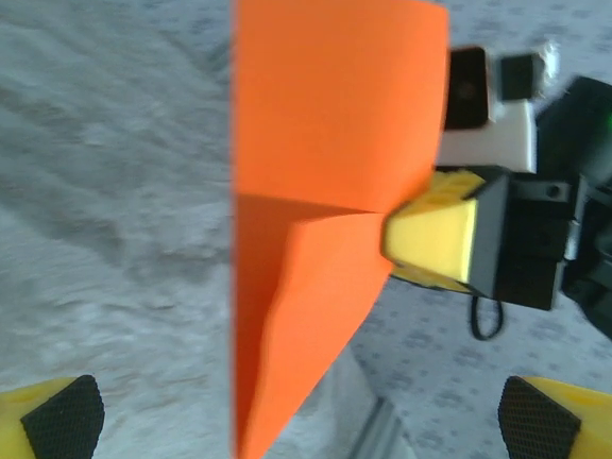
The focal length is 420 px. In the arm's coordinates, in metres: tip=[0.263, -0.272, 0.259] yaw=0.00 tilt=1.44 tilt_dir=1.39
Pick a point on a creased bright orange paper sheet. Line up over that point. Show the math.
Creased bright orange paper sheet: pixel (339, 73)
Going straight down, the gripper lands: below the picture
Gap right in the picture ≈ -0.028 m
Gap up in the picture ≈ 0.090 m
Picture right, in the arm's axes = (cos(yaw), sin(yaw)) = (cos(0.00), sin(0.00)) = (1.000, 0.000)
Picture up, in the arm's axes = (-sin(yaw), cos(yaw)) = (0.000, 1.000)
Move = gap right × picture right + gap up × picture up = -0.028 × (1.000, 0.000) + 0.090 × (0.000, 1.000) = (-0.028, 0.090) m
New position = tip + move = (0.263, -0.272) + (-0.028, 0.090) = (0.235, -0.182) m
Length of the move = √((-0.028)² + 0.090²) = 0.094 m
Lined up before the move (within 0.02 m)? 0.094 ≥ 0.02, so no
